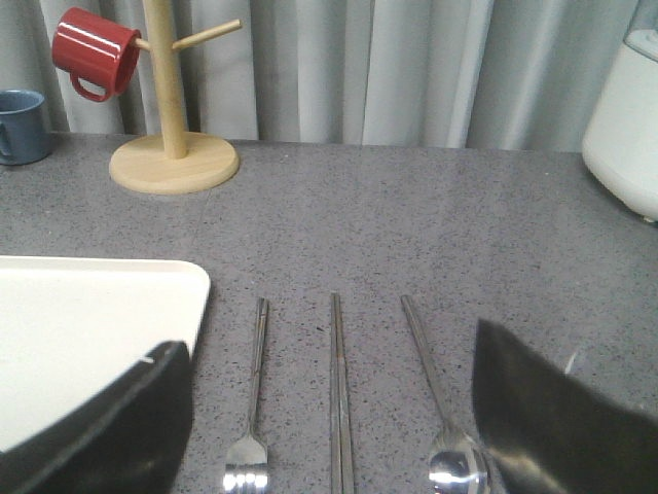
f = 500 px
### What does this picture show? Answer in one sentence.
A speckled grey tabletop holds metal utensils, a white tray-like item, a wooden stand with a red mug hanging on it, a blue mug and a large white object, with a grey curtain behind and dark blurry gripper fingers in front.

### How far left or right should I steer the arm to line up with the silver metal fork at (254,413)? Use centimetres. No need to be exact. Digits only. Use signs: + is right.
-5

### Determine whether the silver metal spoon at (437,402) is within 10 centimetres of the end-effector fingertips. Answer yes or no.
no

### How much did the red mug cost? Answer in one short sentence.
The photo can't tell us what the red mug cost.

### what's the forward distance to the silver metal fork at (254,413) from the fingertips along the tool axis
Use centimetres. No need to be exact. Digits only.
18

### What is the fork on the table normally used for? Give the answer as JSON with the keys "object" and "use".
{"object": "fork", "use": "picking up and eating food"}

### To line the tool tip up with the silver metal fork at (254,413), do you move up or down in the image?
down

